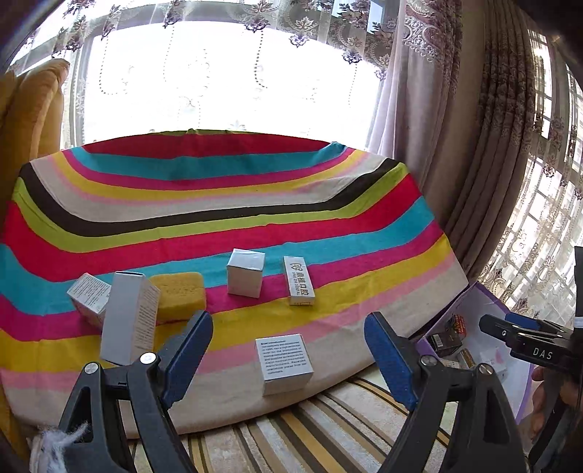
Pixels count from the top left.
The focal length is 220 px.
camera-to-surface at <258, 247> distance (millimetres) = 351
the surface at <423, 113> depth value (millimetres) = 422
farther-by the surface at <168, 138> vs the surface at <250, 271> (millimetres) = 238
